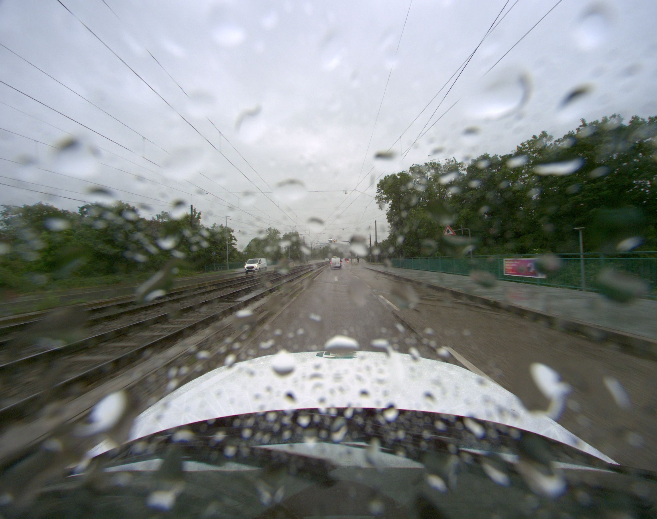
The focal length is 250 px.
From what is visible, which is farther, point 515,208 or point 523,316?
point 515,208

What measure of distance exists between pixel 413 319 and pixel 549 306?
3.64 meters

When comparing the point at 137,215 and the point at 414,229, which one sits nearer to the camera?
the point at 137,215

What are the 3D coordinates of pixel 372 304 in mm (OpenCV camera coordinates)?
(1298, 1505, 8062)

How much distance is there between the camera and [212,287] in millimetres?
14725

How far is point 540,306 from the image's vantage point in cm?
649

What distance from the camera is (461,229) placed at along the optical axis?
3535 centimetres

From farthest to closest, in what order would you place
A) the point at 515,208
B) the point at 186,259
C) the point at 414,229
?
the point at 186,259
the point at 515,208
the point at 414,229

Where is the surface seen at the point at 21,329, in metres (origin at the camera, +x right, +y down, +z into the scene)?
(-7.81, 1.76, 6.16)

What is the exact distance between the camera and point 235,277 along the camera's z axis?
22129 millimetres

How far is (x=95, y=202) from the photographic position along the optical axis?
89.9ft

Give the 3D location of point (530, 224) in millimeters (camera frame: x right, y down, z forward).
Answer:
(25715, -4239, 31979)

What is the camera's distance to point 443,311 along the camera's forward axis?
6.94m

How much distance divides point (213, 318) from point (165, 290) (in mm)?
8756

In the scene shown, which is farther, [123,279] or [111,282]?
[123,279]

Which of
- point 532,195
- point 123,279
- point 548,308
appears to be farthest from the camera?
point 532,195

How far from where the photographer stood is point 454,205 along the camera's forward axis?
3344 centimetres

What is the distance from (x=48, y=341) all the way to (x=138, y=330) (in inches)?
61.2

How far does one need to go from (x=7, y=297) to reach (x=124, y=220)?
1323 cm

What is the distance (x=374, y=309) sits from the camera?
739 cm

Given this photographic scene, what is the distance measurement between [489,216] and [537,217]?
10070mm

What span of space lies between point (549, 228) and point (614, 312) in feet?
88.2

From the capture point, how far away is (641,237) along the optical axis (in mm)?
20326
